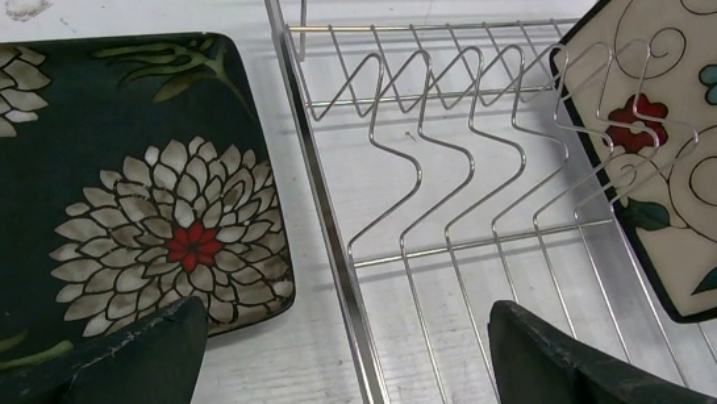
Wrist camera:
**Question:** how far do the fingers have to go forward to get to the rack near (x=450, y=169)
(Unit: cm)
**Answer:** I'd say 18.8 cm.

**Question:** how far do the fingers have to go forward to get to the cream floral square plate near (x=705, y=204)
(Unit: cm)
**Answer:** I'd say 12.8 cm.

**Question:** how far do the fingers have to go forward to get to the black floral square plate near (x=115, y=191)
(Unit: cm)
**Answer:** I'd say 12.9 cm.

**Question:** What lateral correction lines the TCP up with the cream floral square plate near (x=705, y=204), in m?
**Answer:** Something like 0.202 m right.

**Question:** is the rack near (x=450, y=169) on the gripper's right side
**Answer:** Yes

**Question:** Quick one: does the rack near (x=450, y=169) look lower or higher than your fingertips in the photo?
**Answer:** In the photo, the rack near (x=450, y=169) appears higher than the fingertips.

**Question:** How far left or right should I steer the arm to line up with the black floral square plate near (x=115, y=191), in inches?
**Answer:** Estimate: 5.4 in left.

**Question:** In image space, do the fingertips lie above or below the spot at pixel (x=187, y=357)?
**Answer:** The fingertips appear above the spot at pixel (x=187, y=357) in the picture.

